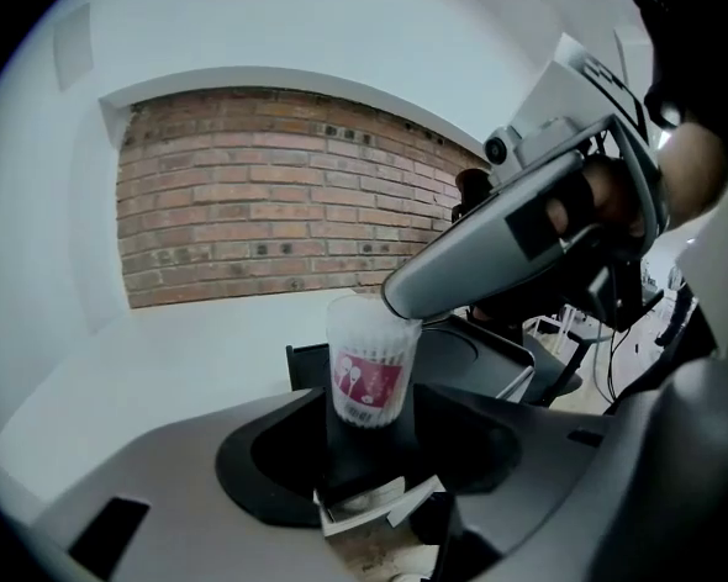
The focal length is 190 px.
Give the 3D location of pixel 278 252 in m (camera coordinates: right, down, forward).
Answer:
(-0.273, -0.125, 0.561)

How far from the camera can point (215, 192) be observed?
0.431 m

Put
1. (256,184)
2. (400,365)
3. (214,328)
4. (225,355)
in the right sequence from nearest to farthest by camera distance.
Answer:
(400,365)
(225,355)
(214,328)
(256,184)

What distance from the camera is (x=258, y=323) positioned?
0.388m

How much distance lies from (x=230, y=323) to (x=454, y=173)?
3.506 ft

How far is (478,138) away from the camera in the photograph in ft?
1.986

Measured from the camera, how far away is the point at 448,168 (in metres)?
0.751

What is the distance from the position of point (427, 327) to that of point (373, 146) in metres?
0.678

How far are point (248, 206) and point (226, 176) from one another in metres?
0.116

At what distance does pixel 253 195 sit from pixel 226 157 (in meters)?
0.151

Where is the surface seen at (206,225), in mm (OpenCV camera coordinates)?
(-466, -199, 444)

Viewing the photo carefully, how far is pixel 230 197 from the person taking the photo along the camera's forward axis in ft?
1.492

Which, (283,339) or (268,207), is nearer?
(283,339)

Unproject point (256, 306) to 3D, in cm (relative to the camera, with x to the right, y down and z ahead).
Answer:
(-30.3, 4.2, 48.1)

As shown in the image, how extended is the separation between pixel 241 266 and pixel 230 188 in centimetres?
24.3

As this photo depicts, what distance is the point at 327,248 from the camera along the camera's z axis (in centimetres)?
62.6

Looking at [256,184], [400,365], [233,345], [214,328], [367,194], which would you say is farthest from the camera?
[367,194]

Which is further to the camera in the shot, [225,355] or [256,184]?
[256,184]

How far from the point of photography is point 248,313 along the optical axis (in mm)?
431

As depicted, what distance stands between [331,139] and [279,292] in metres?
0.547

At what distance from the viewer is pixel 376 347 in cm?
8.5

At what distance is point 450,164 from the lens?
29.56 inches

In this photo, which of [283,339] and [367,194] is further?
[367,194]
